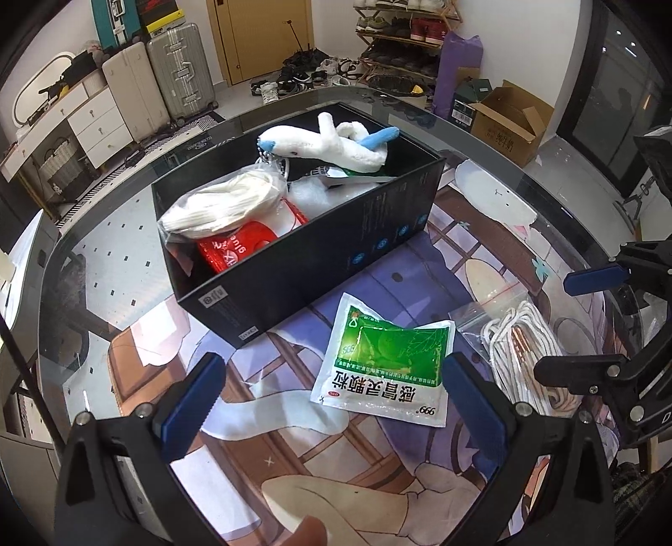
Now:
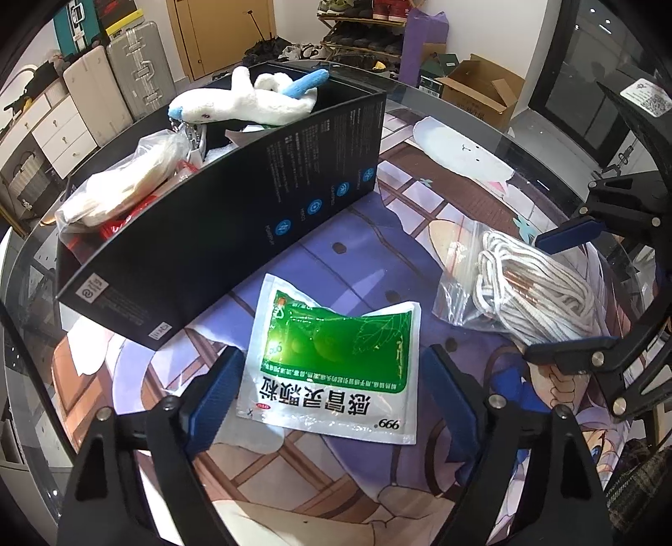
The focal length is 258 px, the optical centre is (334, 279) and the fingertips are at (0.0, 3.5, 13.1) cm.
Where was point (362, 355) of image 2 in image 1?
[413, 357]
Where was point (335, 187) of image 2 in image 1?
[399, 228]
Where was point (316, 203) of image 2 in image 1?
[383, 240]
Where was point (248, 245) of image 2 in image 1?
[330, 271]
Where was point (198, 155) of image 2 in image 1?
[286, 186]
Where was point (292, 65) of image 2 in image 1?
[363, 112]
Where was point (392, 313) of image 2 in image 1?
[435, 328]
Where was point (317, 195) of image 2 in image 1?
[386, 235]
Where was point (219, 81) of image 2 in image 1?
[304, 121]
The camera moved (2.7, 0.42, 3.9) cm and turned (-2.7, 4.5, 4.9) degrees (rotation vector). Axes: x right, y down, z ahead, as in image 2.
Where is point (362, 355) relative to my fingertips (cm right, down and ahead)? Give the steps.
Match in image 1: (413, 357)
Lens distortion: too large to triangulate
Depth by eye ~ 10.9 cm
Right of the camera = (x - centre x) * depth / focal length = (362 - 334) * 10.9 / 258 = 1.2 cm
Down from the camera = (y - centre y) * depth / focal length = (355 - 279) * 10.9 / 258 = 3.2 cm
From the fingertips = (right, down, depth) - fingertips = (1.2, 3.2, 10.9) - (0.0, 3.5, 13.1) = (1.2, -0.3, -2.2) cm
Is that point where the fingertips would close? yes
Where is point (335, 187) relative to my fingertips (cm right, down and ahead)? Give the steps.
Match in image 1: (399, 228)
Lens distortion: too large to triangulate
Depth by eye ~ 13.4 cm
Right of the camera ~ 0.0 cm
Down from the camera ~ -5.0 cm
From the fingertips = (right, down, depth) - fingertips = (0.0, -5.0, 13.4) - (0.0, 3.5, 13.1) = (0.0, -8.5, 0.3) cm
Is that point where the fingertips would close? no
